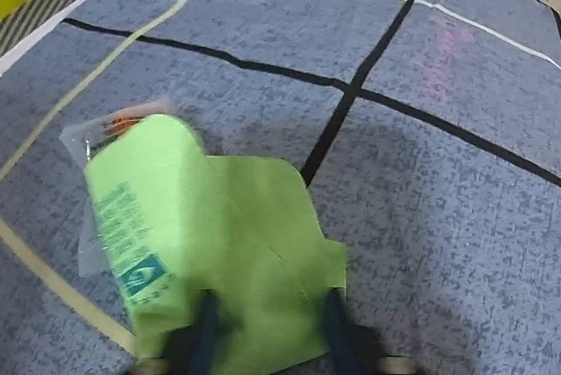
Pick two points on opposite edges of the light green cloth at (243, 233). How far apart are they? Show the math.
Real size ≈ 7.9 cm
Opposite edges: (115, 276), (314, 210)
Size in the image = sqrt((314 - 115)^2 + (276 - 210)^2) = 210 px
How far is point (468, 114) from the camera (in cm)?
17.1
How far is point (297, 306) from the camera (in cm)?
11.6
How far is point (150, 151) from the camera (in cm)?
12.5
